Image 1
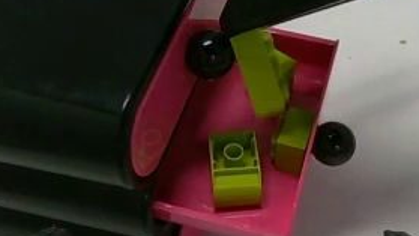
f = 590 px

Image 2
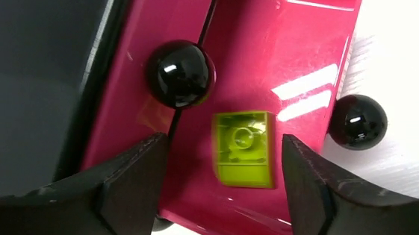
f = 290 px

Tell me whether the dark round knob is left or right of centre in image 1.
right

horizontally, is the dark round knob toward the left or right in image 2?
right

